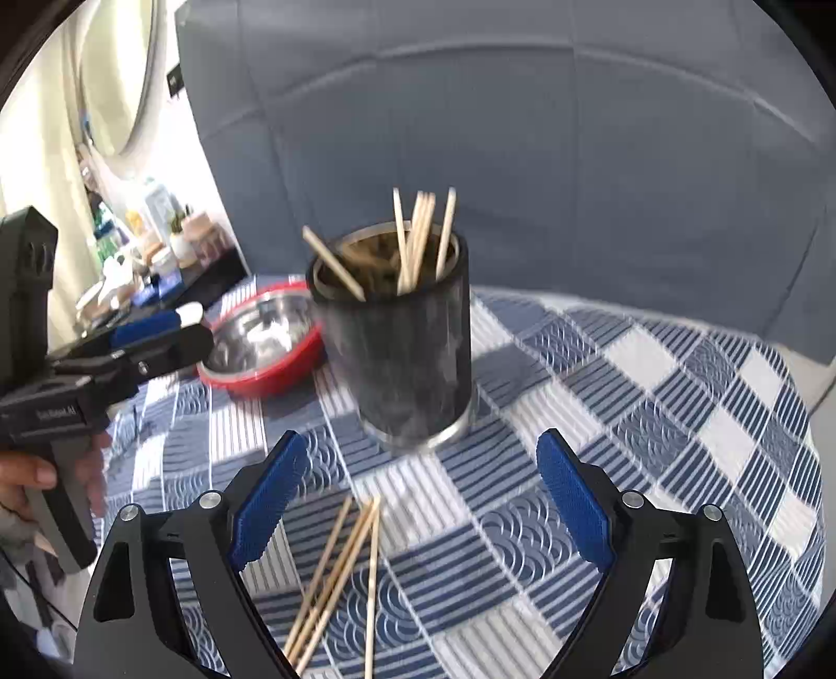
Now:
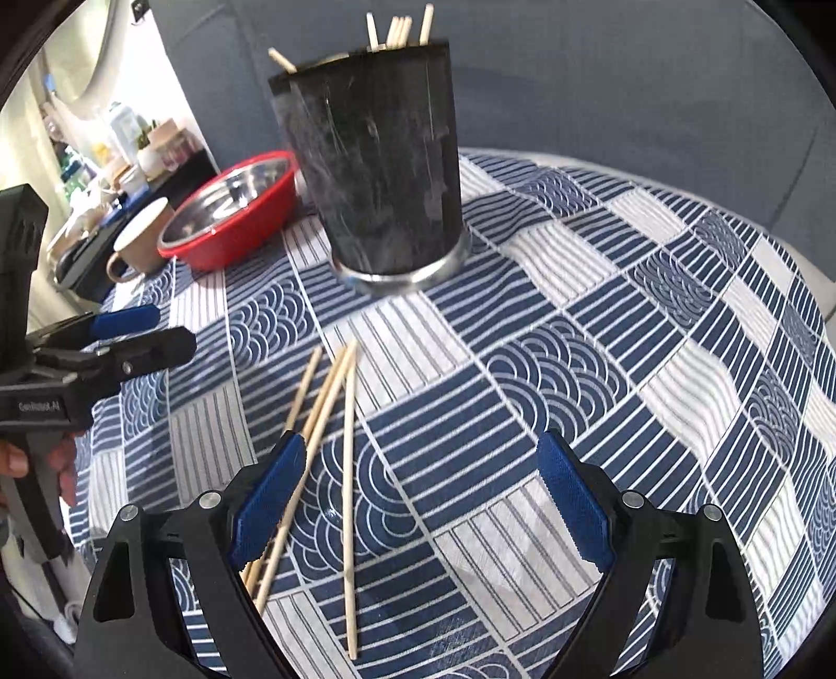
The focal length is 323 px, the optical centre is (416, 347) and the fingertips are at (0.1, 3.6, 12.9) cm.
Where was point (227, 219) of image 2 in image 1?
[267, 365]
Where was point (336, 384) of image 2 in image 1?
[364, 529]
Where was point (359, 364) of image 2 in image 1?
[382, 514]
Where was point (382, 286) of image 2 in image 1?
[401, 446]
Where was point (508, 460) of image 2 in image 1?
[490, 590]
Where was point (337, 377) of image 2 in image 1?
[366, 523]
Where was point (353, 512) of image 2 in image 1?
[374, 620]
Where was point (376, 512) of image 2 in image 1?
[391, 622]
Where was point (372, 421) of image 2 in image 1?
[391, 559]
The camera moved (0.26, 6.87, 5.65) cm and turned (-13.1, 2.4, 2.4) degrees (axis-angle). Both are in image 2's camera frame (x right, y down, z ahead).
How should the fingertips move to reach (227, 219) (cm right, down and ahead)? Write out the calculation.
Match in image 1: (267, 365)
Lens distortion: too large to triangulate
Depth ≈ 21.9 cm
Right of the camera ≈ -15.8 cm
Down from the camera ≈ -10.7 cm
Offset = (right, down, depth) - fingertips = (-15.8, -10.7, 21.9) - (0.1, 3.6, 12.9) = (-15.9, -14.3, 9.0) cm
Between the fingers? no
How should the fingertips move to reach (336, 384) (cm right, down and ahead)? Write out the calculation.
Match in image 1: (364, 529)
Lens distortion: too large to triangulate
Depth ≈ 18.8 cm
Right of the camera ≈ -4.8 cm
Down from the camera ≈ 2.2 cm
Offset = (right, down, depth) - fingertips = (-4.8, 2.2, 18.8) - (0.1, 3.6, 12.9) = (-4.9, -1.4, 5.9) cm
Between the fingers? no
